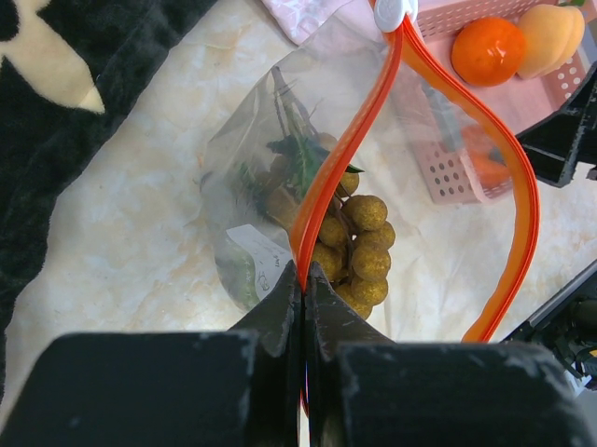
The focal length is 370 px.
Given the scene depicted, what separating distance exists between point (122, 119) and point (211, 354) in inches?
12.13

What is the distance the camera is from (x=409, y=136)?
43.3 cm

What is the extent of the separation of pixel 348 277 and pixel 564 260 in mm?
440

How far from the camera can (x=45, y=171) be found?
252mm

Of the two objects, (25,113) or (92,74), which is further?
(92,74)

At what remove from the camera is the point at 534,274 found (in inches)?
19.24

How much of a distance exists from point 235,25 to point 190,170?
0.532ft

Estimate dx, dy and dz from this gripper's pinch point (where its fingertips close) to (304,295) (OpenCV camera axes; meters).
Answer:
(-0.001, 0.002, -0.040)

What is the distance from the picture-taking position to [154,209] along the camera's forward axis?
336mm

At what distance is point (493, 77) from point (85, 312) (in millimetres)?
507

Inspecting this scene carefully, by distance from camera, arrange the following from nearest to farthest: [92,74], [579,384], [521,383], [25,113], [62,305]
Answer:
[521,383], [25,113], [92,74], [62,305], [579,384]

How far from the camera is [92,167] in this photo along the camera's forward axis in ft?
1.055

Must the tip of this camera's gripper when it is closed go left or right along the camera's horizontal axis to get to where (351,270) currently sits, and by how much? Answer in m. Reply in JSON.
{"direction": "right", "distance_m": 0.030}

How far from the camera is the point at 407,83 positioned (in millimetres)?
395

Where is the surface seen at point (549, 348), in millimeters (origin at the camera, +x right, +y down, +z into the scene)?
(326, 165, 476)

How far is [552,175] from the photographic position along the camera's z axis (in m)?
0.315

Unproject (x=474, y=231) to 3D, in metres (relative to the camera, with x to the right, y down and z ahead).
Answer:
(0.217, 0.009, 0.460)

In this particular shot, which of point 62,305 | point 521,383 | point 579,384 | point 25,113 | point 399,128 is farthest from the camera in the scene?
point 579,384

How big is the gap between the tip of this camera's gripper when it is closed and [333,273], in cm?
8.5

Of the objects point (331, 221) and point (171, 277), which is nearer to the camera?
point (331, 221)

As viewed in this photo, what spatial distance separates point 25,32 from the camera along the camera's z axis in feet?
0.658

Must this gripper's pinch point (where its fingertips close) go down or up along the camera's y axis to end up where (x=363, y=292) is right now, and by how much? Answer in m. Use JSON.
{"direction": "down", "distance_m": 0.023}

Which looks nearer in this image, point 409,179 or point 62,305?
point 62,305

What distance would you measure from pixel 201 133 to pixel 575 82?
1.661 ft

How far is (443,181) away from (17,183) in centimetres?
38.6

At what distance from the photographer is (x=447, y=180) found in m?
0.401

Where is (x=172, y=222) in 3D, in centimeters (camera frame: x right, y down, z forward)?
(-12.3, -0.2, 34.1)
